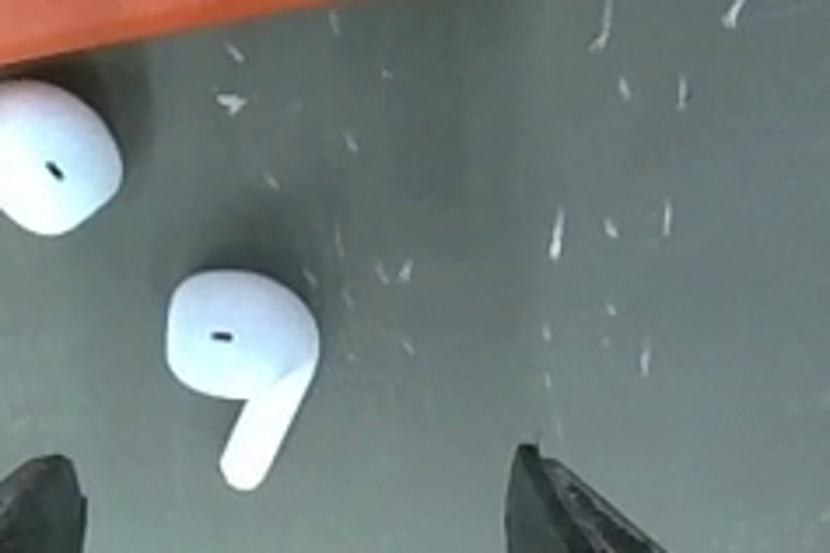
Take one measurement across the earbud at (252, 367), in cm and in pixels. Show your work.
Actual span ≈ 1.5 cm
Edge pixels: (199, 394), (315, 336)
Apparent span = √((315 - 199)² + (394 - 336)²) = 130 px
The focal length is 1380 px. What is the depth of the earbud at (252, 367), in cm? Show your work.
Depth = focal length × actual span / apparent span = 1380 × 1.5 / 130 = 15.9 cm
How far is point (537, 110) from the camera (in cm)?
15.6
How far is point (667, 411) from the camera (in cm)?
17.2
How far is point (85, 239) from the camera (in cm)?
16.9
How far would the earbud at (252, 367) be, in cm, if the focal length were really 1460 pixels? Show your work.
Depth = focal length × actual span / apparent span = 1460 × 1.5 / 130 = 16.8 cm
